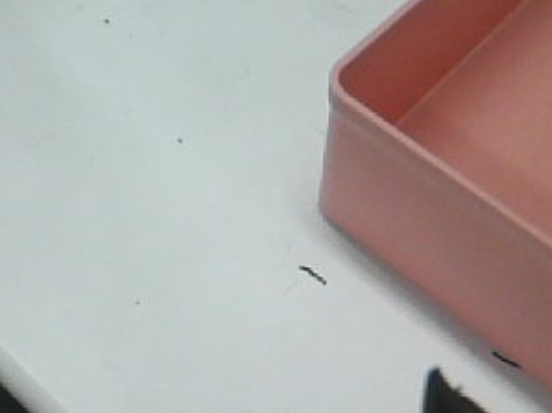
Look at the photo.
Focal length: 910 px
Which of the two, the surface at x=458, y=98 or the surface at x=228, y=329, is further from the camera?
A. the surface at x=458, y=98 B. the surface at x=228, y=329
A
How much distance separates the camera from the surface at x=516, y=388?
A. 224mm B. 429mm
B
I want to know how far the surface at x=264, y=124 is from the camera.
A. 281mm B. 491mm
B
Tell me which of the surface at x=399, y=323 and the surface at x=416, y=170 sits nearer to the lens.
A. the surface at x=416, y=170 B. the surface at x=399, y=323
A
